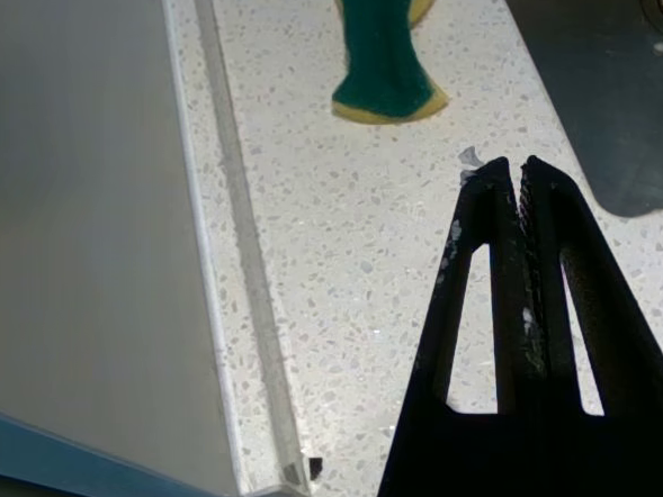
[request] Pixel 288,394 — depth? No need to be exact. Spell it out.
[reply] twelve inches
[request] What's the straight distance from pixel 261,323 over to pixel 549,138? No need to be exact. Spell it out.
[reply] six inches
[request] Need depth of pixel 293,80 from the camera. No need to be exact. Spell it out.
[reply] fourteen inches
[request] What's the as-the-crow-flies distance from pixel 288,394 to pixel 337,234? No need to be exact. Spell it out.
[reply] three inches
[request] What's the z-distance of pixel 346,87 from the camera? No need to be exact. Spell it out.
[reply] fourteen inches
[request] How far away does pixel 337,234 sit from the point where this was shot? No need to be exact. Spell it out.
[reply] thirteen inches
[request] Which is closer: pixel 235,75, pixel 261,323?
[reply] pixel 261,323
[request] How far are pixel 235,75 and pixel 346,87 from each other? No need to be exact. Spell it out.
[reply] two inches
